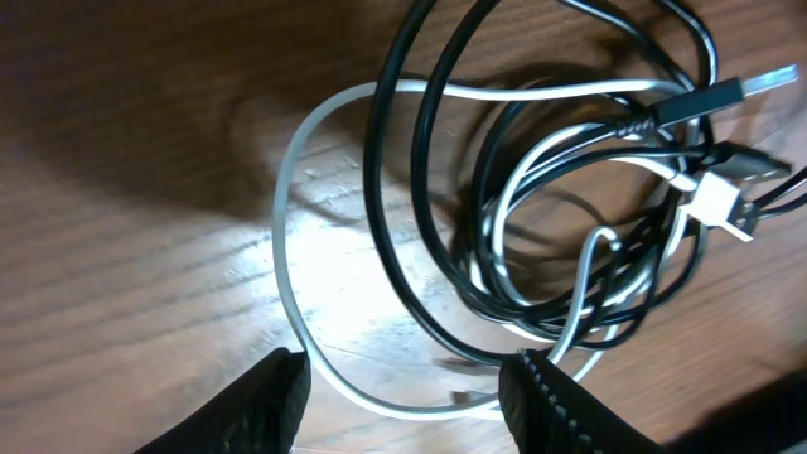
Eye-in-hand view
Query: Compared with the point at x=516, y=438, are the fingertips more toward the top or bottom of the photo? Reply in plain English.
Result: The fingertips are nearer the top of the photo than the point at x=516, y=438.
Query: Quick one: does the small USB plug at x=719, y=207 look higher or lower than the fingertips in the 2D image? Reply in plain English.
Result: The small USB plug at x=719, y=207 is higher in the 2D image.
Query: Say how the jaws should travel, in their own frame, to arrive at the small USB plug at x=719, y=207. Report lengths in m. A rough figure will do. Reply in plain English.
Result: That's 0.10 m to the right, 0.02 m up and 0.05 m forward.
